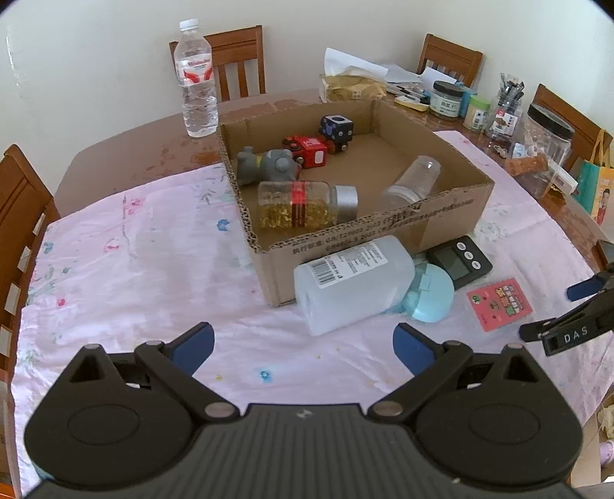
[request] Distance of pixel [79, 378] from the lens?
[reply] Roughly 2.5 in.
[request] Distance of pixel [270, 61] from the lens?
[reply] Roughly 41.8 in.
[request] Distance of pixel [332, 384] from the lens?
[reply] Roughly 8.0 in.
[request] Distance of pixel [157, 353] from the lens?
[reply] Roughly 3.3 in.
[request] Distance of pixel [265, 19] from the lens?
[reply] Roughly 35.3 in.
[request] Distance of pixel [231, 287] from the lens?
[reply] Roughly 10.2 in.
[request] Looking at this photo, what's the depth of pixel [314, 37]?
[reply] It's about 40.6 in away.
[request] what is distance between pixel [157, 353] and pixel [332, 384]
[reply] I'd say 6.1 in.
